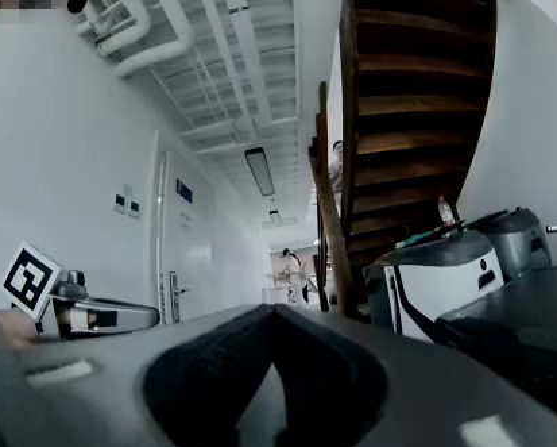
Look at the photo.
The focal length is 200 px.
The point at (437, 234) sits 3 feet from the camera.
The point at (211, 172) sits 8 feet from the camera.
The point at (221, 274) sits 7 feet from the camera.
